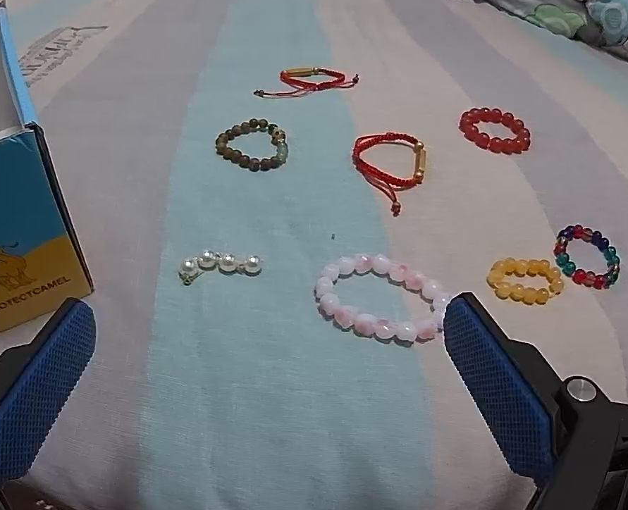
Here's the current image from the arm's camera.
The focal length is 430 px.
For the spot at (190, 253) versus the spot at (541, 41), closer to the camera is the spot at (190, 253).
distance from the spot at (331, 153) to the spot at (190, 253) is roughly 5.7 inches
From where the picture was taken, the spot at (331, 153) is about 13.3 inches away.
